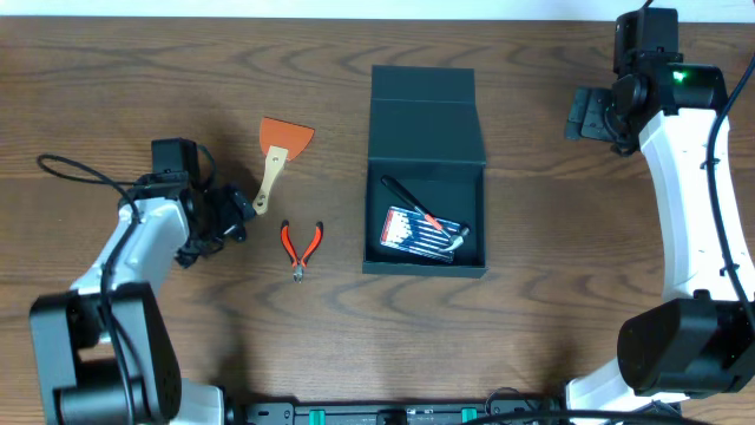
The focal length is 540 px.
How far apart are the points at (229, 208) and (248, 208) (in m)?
0.031
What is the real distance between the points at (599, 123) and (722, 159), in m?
0.228
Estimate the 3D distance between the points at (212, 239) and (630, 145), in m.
0.592
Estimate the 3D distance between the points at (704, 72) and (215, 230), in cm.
63.4
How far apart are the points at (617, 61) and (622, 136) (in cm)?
9.5
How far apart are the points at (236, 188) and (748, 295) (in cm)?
66.9
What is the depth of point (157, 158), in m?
0.694
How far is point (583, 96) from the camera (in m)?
0.717
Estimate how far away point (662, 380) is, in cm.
46.8
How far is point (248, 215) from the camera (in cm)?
82.9
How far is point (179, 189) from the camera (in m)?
0.624
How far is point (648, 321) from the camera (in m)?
0.470
